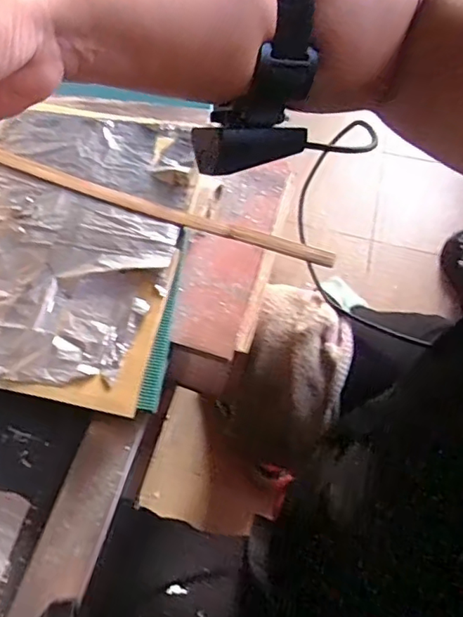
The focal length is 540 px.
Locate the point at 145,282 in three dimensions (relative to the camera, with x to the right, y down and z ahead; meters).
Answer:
(-0.071, -0.022, 0.440)

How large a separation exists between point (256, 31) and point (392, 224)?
1.072 m

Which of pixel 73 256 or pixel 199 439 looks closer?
pixel 73 256

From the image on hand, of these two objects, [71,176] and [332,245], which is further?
[332,245]

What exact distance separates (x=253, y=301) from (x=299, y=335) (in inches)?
4.24

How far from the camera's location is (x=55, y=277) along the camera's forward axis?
0.441 metres

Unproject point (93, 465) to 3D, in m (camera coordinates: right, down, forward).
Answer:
(-0.105, 0.116, 0.427)

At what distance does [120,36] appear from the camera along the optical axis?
24.1 cm

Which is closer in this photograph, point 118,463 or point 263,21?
point 263,21

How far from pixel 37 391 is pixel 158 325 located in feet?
0.337

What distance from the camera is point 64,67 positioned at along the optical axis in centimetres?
24.2

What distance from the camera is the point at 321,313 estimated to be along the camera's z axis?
0.584m

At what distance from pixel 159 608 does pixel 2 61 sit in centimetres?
43.5

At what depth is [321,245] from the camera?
4.128 ft

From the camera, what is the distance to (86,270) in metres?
0.442

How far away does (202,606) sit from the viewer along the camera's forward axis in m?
0.490

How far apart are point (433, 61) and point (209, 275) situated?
25.2 cm

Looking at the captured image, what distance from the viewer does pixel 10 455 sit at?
43.2cm

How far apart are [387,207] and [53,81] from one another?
3.654 ft

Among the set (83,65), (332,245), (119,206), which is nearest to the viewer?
(83,65)

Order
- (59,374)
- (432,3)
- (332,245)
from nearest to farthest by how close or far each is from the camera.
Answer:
(432,3), (59,374), (332,245)

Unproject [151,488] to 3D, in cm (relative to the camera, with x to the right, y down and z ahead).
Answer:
(-14.1, 29.6, 97.8)

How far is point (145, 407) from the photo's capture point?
42.5cm
